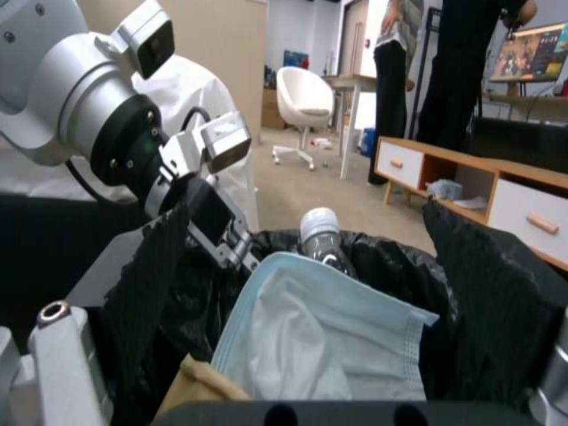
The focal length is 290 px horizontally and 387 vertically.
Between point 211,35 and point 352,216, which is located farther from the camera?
point 211,35

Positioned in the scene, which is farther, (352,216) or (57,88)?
(352,216)

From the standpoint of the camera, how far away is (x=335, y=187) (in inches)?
92.83

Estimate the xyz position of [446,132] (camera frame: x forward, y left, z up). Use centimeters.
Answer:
(235.1, -132.3, 50.5)

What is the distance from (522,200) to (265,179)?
1694 mm

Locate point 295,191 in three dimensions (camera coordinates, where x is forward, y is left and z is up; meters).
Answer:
(2.174, -0.080, 0.129)

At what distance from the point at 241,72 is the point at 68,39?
143.96 inches

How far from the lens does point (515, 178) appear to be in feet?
4.389

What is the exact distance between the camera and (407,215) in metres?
2.015

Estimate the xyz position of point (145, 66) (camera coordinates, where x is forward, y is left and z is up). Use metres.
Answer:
(0.273, 0.133, 0.106)

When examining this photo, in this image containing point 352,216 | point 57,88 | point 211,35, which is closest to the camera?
point 57,88

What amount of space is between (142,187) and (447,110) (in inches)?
102.35

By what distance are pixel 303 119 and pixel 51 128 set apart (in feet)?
9.093

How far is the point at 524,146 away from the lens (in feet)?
5.161

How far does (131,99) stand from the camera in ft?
0.775

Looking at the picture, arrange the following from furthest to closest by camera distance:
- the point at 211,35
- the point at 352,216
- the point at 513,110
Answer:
the point at 211,35
the point at 513,110
the point at 352,216

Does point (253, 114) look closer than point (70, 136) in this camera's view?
No

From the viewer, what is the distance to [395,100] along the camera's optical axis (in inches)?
96.03

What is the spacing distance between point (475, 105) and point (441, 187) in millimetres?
1091

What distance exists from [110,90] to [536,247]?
62.18 inches

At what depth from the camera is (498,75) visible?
103.50 inches

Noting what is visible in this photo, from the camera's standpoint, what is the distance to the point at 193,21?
3.354m

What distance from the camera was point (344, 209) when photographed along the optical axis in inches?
77.23
